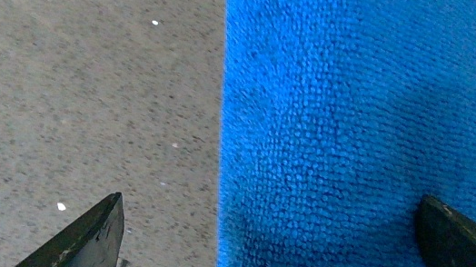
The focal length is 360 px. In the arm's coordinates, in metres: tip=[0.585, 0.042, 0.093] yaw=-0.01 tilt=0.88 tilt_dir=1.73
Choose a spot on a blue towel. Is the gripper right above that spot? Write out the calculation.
Blue towel: at (363, 109)
Where the gripper would land: (264, 208)
Offset right in the picture ~ 0.027 m
Offset up in the picture ~ 0.024 m
Picture right, in the arm's axes = (cos(yaw), sin(yaw)) = (cos(-0.01), sin(-0.01)) = (1.000, -0.010)
Picture up, in the arm's axes = (-sin(yaw), cos(yaw)) = (0.010, 1.000)
Move = offset right * picture right + offset up * picture up = 0.027 * (1.000, -0.010) + 0.024 * (0.010, 1.000) = (0.027, 0.024) m
Goal = tip + move = (0.585, 0.042) + (0.027, 0.024) = (0.612, 0.066) m
Distance to move = sqrt(0.027**2 + 0.024**2) = 0.036 m
Lined up (within 0.02 m)? 0.036 >= 0.02, so no
